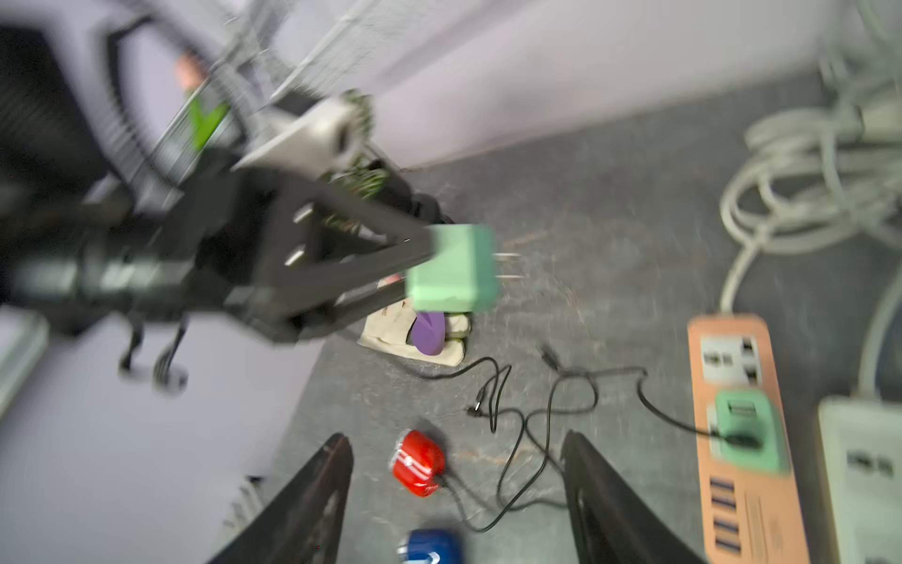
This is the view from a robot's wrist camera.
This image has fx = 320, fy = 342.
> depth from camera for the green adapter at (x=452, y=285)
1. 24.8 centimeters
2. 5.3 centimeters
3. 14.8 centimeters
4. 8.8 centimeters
3
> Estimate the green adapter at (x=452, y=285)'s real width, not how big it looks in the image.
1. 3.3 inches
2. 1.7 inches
2
